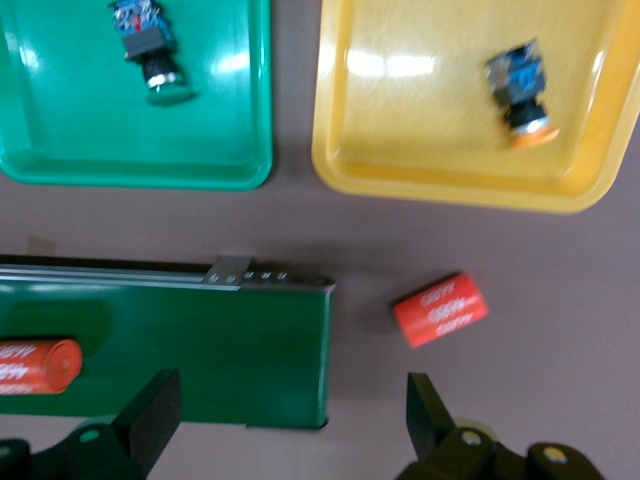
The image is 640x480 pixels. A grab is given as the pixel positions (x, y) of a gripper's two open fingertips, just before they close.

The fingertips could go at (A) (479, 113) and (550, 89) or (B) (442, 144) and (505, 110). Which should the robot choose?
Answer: A

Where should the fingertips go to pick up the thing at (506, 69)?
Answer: [[479, 112], [550, 84]]

